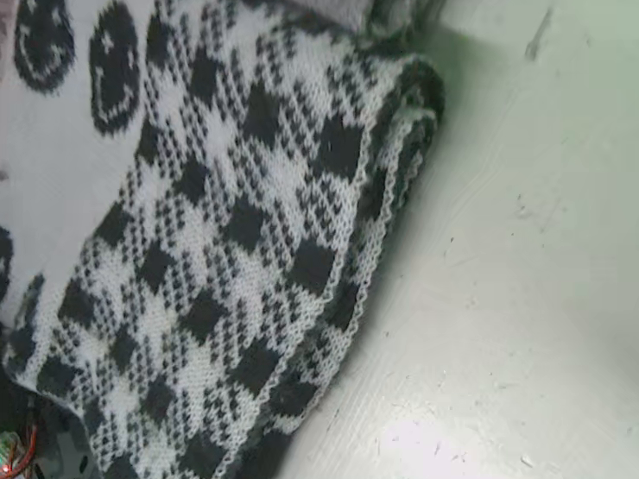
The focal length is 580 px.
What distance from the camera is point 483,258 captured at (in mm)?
210

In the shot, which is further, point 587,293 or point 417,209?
point 417,209

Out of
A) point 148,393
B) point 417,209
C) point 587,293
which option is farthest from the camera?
point 148,393

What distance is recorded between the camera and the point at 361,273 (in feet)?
0.728

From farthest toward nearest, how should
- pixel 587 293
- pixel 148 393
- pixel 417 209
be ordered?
1. pixel 148 393
2. pixel 417 209
3. pixel 587 293

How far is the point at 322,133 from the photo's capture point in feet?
0.697

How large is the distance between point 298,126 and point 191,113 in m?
0.061

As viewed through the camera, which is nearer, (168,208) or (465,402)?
(465,402)

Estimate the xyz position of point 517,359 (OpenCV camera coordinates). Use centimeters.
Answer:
(6.9, 3.9, 19.8)

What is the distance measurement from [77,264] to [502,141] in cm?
22.2

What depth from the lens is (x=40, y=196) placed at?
1.147ft

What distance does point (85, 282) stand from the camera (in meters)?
0.302

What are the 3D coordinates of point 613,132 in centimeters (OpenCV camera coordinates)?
(9.6, -3.2, 19.1)

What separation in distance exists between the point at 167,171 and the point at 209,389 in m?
0.095

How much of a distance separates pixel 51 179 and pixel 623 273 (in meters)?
0.301

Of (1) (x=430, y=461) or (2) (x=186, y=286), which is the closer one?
(1) (x=430, y=461)

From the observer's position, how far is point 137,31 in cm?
27.2

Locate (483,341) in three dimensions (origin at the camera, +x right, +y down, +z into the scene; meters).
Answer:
(0.059, 0.035, 0.206)

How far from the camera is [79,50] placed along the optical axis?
307 mm

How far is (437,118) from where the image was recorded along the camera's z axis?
0.224 metres

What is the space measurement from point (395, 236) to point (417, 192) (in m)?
0.018

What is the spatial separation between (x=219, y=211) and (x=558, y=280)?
5.44 inches

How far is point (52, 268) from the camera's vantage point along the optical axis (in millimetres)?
326
